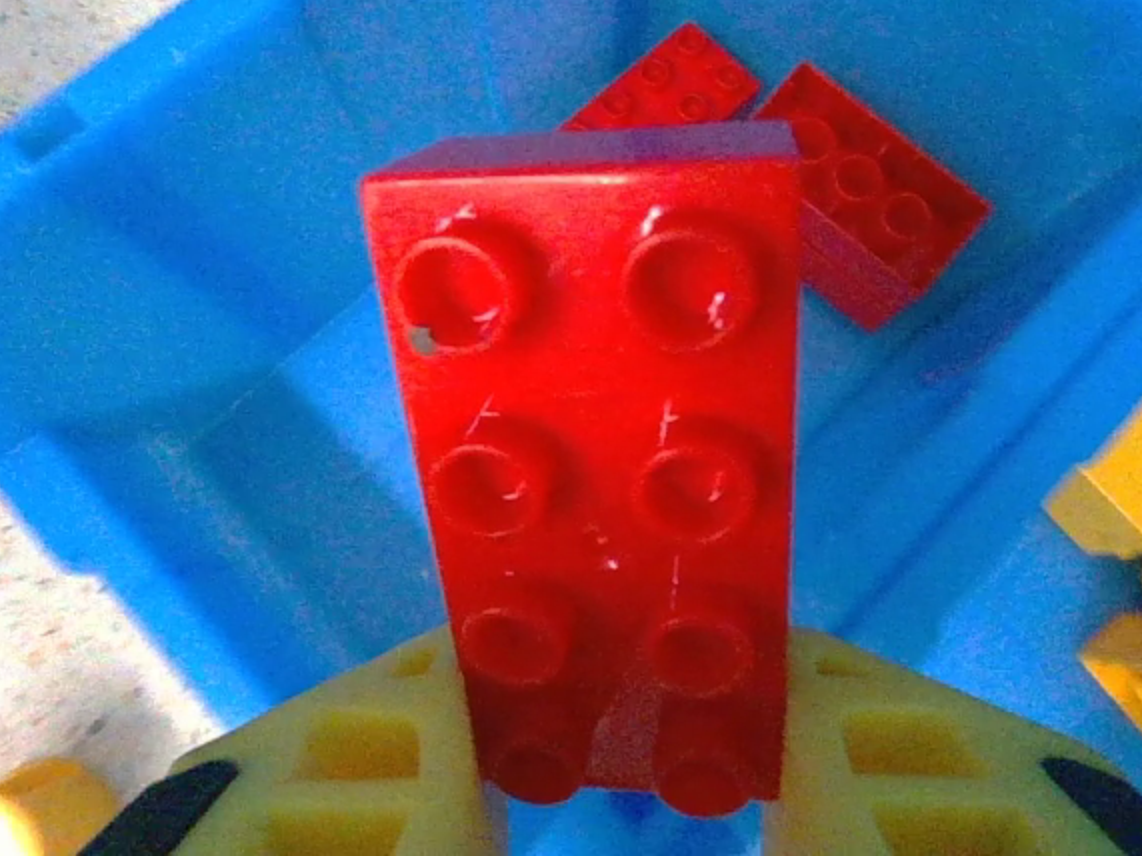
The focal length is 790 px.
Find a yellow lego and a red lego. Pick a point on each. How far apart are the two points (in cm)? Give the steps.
Yellow lego: pixel (1129, 505), depth ~ 20.1 cm
Red lego: pixel (591, 287), depth ~ 5.6 cm
Gap in the image plane ~ 13.9 cm
Depth gap = 20.1 - 5.6 = 14.5 cm
Distance = sqrt(gap in the image plane**2 + depth gap**2) = sqrt(13.9**2 + 14.5**2) = 20.1 cm
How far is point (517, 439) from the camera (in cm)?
6.2
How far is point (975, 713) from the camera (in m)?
0.069
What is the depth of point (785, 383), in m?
0.059
